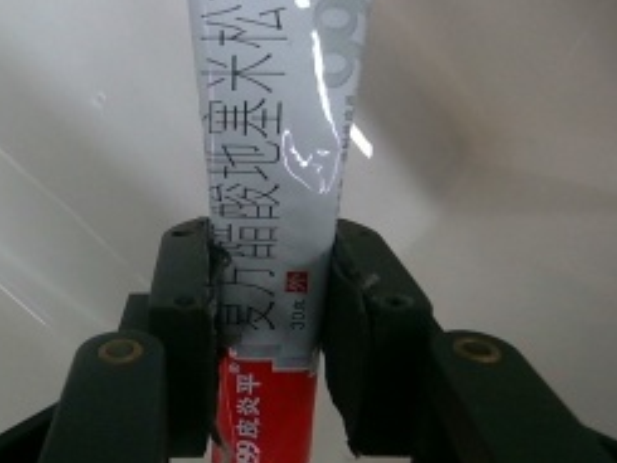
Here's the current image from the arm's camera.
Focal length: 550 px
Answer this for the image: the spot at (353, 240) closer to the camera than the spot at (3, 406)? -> yes
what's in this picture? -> a dark two-fingered gripper is holding a shiny silver and red tube with chinese writing on it, in front of a plain pale surface.
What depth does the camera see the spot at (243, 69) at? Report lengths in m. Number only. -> 0.078
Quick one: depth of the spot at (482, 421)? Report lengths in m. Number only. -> 0.061
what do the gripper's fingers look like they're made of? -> they look like dark plastic or rubber, with brass-colored metal pins or screws.
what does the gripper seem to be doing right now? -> it seems to be picking up or holding a tube between its two fingers.
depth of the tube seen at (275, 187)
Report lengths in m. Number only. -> 0.085
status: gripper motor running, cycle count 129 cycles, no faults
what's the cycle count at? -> 129 cycles
